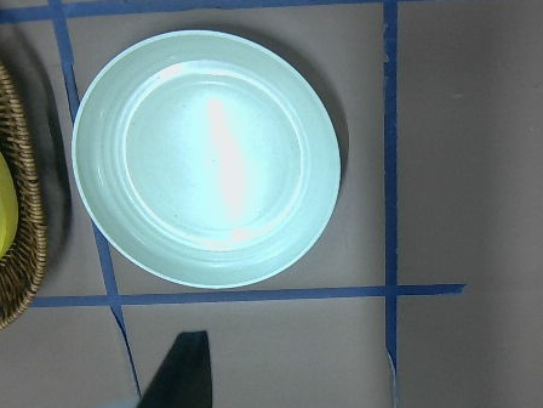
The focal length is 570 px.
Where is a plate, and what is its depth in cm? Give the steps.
Pixel: (205, 152)
Edge pixels: (73, 159), (338, 159)
Span in pixels = 338 - 73 = 265 px
Physical span ≈ 19.6 cm
Distance = focal length · physical span / span in pixels = 570 · 19.6 / 265 = 42.2 cm
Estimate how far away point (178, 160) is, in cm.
43.6
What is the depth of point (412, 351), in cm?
50.4
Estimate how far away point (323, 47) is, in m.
0.41
